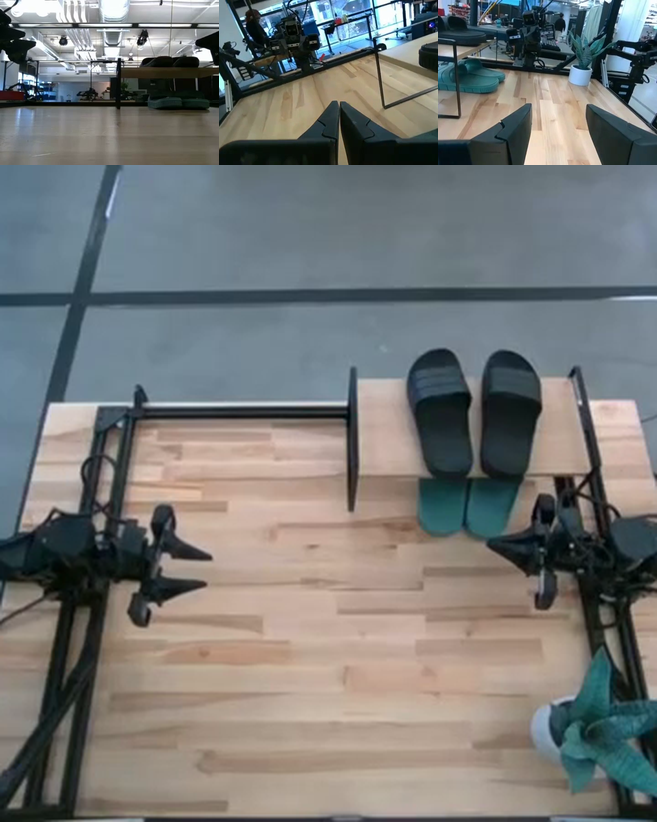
the black slides at (442,28) depth from viewpoint: 429 mm
the surface at (488,105) depth (from camera): 410 mm
measured depth of the surface at (638,12): 3186 mm
depth order the surface at (606,45) vs the surface at (550,61) - farther: The surface at (550,61)
